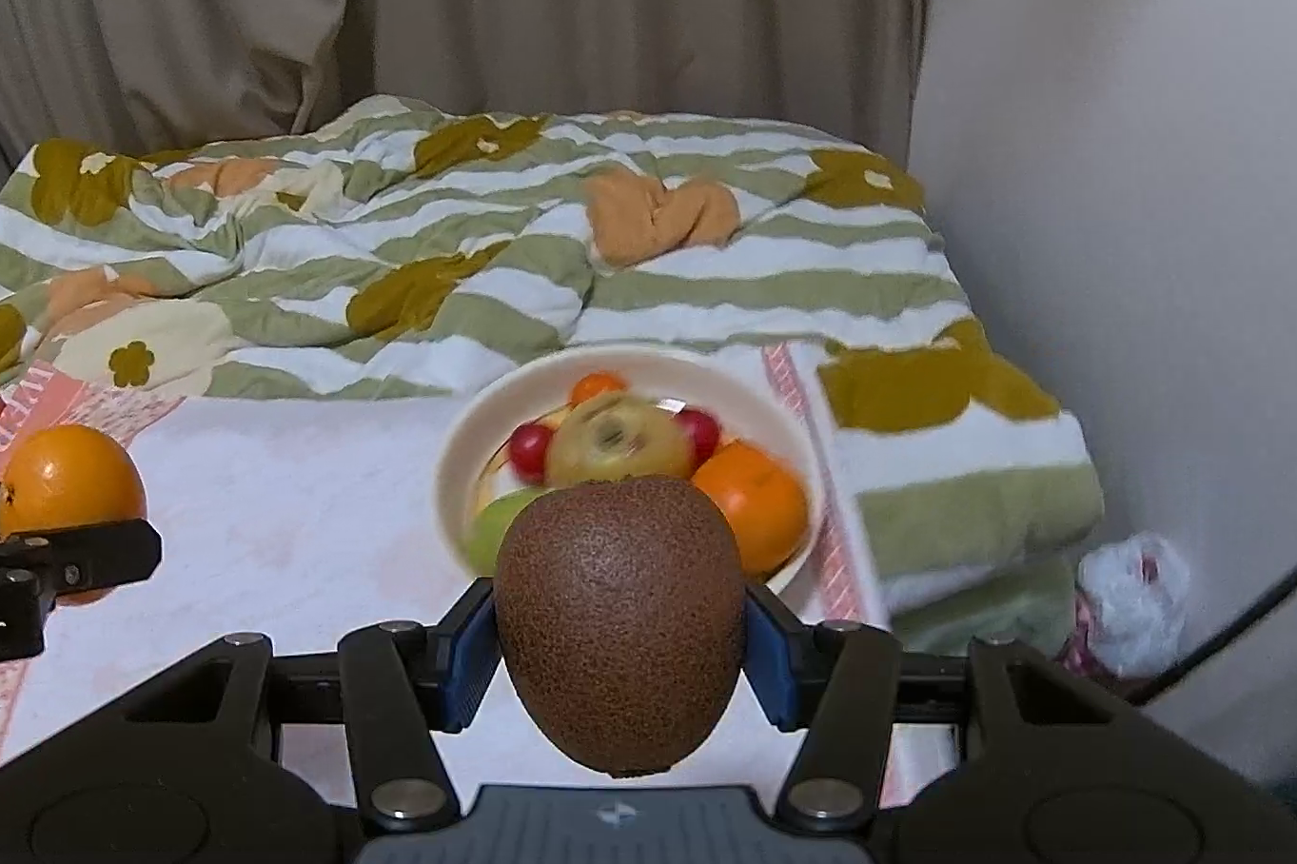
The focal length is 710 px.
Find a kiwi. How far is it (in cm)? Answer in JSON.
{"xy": [617, 584], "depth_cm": 11.6}
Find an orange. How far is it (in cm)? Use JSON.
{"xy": [765, 506], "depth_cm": 30.4}
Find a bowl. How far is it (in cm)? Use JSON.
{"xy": [533, 391], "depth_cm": 41.4}
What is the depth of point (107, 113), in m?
1.188
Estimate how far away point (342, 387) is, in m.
0.753
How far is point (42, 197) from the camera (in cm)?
89.3
